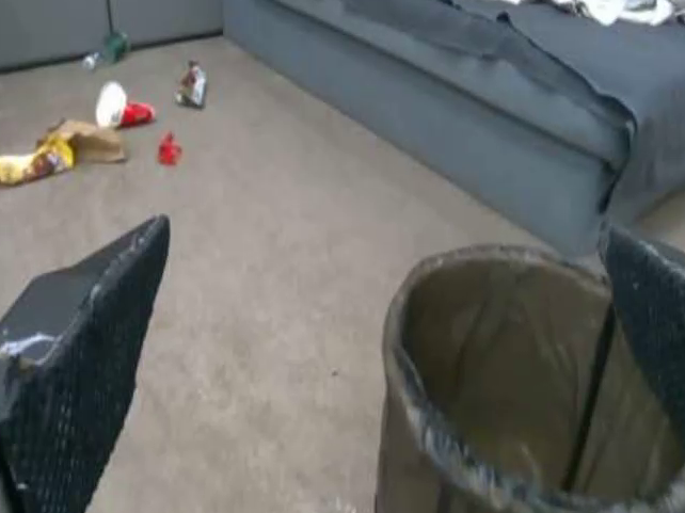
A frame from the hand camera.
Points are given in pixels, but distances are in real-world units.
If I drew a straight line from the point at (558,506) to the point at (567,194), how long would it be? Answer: 76.3 centimetres.
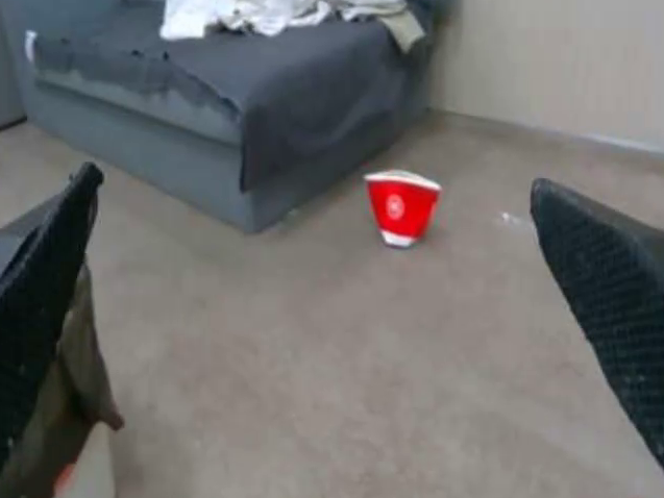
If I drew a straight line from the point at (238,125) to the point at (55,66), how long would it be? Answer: 88.0 centimetres.
